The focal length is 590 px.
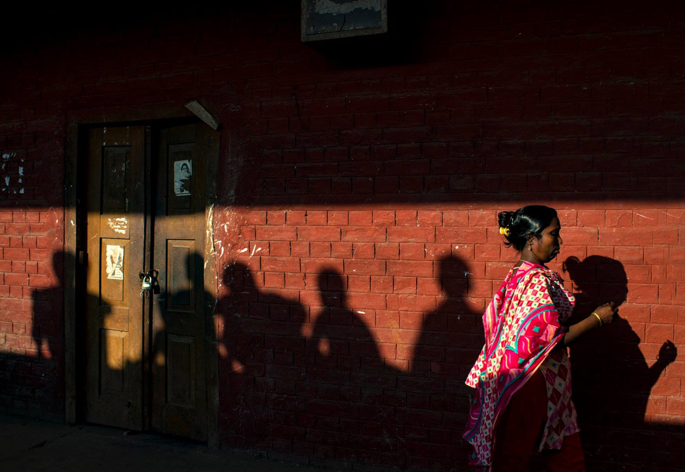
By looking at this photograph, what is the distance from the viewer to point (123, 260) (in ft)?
15.3

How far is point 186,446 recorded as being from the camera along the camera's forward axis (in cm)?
428

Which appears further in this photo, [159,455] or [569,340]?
[159,455]

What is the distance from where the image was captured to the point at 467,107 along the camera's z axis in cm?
360

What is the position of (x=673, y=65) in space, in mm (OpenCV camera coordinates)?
(1817, -936, 3260)

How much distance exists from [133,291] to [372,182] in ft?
6.97

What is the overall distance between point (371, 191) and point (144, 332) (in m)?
2.13

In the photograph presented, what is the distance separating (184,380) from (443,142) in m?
2.57

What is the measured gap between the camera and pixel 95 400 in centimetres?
473

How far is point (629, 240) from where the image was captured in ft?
10.8

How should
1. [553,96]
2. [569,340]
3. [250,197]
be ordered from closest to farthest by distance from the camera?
[569,340] < [553,96] < [250,197]

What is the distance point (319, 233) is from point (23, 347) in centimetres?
281

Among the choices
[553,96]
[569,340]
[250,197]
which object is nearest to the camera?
[569,340]

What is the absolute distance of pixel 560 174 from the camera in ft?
11.2

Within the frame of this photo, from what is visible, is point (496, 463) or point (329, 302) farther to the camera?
point (329, 302)

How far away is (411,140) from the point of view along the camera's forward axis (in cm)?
371

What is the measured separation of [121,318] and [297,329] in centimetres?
158

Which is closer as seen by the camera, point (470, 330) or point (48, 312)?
point (470, 330)

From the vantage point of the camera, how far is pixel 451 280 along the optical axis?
362cm

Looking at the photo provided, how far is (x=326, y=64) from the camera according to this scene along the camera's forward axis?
3.91 m

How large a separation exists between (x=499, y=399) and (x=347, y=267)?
1358 mm

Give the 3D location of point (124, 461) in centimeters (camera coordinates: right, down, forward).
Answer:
(-148, 152, 402)

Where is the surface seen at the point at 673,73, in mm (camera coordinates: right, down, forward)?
(1817, -892, 3260)
